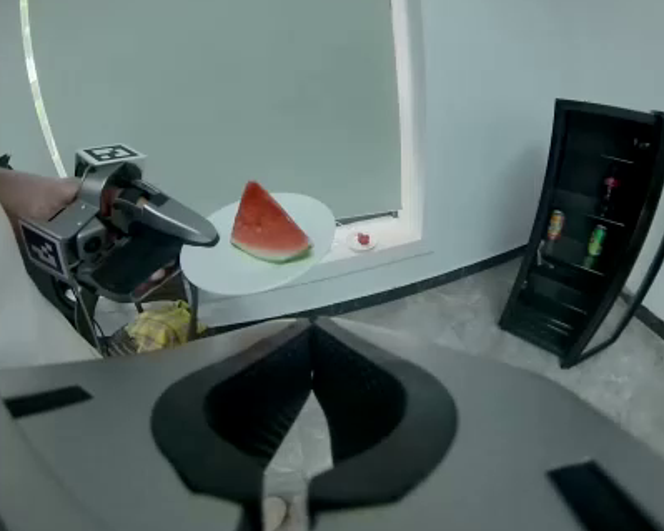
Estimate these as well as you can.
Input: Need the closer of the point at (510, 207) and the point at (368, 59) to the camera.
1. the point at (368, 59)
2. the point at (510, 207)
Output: 1.
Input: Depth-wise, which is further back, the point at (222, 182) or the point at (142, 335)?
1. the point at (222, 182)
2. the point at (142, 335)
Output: 1.
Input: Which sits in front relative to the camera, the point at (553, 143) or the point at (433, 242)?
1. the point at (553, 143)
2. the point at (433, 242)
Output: 1.
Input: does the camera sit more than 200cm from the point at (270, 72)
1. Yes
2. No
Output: 2.
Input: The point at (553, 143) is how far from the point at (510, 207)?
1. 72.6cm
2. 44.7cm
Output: 1.
